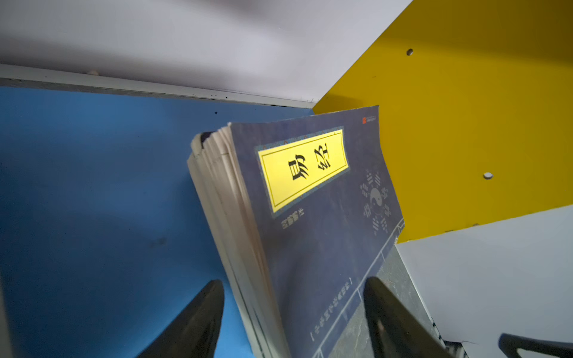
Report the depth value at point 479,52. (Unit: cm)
about 15.9 cm

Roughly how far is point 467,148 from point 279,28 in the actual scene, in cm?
about 33.8 cm

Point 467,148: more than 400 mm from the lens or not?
no

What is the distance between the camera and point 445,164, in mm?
about 188 mm

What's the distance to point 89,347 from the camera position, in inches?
about 3.8 in

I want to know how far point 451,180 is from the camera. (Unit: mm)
about 187 mm

